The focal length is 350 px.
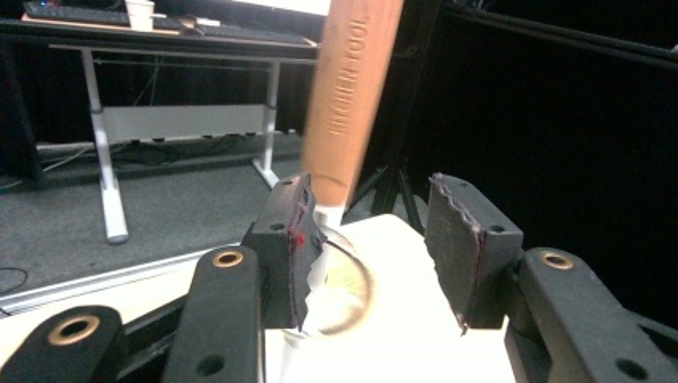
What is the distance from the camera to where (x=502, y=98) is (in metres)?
1.16

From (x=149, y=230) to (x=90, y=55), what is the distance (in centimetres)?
66.0

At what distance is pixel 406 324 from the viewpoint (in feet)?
1.55

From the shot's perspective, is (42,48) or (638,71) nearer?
(638,71)

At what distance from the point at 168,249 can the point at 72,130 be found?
2.974 ft

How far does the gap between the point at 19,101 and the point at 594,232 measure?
1.90m

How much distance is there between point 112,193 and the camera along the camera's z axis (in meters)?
1.41

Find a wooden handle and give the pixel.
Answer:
[349, 88]

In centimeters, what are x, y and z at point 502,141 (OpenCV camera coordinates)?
(56.6, -17.1, 118.0)

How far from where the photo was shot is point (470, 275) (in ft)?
0.26

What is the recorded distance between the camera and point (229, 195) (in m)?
1.64

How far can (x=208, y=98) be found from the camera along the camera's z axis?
175.8cm

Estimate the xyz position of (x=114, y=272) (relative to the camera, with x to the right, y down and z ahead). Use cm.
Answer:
(-74.3, 27.1, 114.4)

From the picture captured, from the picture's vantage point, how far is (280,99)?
83.10 inches

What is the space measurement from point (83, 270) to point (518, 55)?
158.1 centimetres

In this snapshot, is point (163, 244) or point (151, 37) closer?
point (151, 37)

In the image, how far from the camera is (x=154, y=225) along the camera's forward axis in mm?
1372

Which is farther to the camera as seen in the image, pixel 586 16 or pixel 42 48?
pixel 42 48
